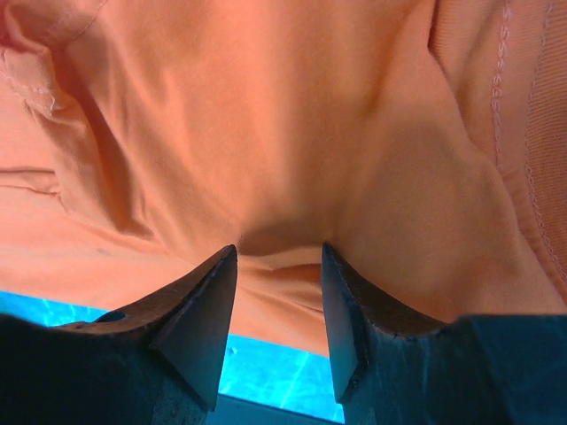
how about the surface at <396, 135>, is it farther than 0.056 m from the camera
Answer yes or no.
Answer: yes
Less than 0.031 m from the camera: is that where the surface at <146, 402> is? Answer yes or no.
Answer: no
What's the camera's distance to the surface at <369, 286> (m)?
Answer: 0.098 m
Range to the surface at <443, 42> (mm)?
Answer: 87 mm
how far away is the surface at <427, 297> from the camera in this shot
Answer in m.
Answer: 0.134 m
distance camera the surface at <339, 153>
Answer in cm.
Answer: 11.5 cm
